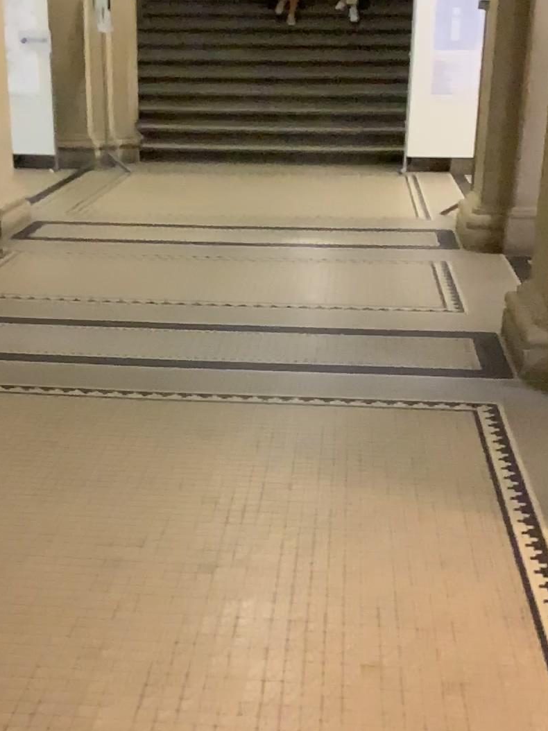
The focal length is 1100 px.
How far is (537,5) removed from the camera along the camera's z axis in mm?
4740

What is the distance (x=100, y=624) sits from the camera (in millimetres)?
2663

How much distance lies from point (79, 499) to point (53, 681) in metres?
0.97

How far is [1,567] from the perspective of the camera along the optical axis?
2.93 metres

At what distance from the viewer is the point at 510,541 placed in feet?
10.3

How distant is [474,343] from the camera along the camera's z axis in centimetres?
492

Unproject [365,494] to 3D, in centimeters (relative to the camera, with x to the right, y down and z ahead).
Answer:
(28, 40, 344)

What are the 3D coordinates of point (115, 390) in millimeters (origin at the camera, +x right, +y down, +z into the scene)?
(-629, 99, 4352)

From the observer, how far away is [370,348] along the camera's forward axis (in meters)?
4.83

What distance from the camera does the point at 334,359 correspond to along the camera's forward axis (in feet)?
15.5

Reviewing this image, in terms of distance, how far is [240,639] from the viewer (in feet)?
8.57

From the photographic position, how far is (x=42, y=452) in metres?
3.71

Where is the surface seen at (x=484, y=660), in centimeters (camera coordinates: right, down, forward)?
(49, 68, 256)
